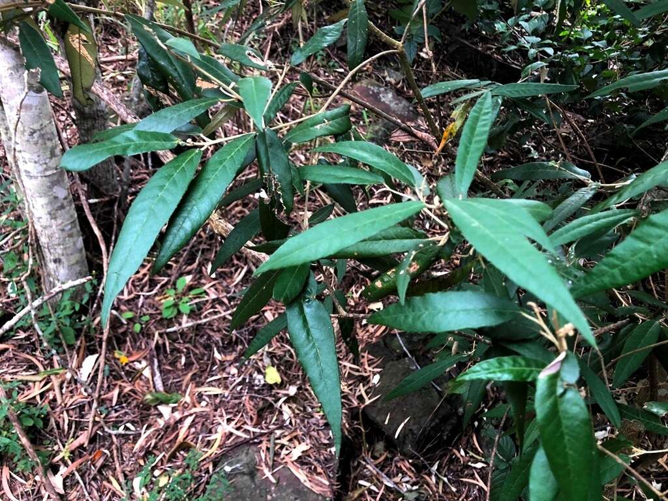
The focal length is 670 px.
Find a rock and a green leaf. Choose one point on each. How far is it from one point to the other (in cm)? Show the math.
Rock: pixel (410, 410), depth ≈ 105.7 cm
Green leaf: pixel (146, 222), depth ≈ 51.2 cm
Gap in the image plane ≈ 38.2 cm
Depth gap = 105.7 - 51.2 = 54.5 cm
Distance = sqrt(gap in the image plane^2 + depth gap^2) = sqrt(38.2^2 + 54.5^2) = 66.6 cm
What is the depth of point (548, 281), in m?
0.404
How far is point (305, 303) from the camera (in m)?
0.585
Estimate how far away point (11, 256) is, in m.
1.144
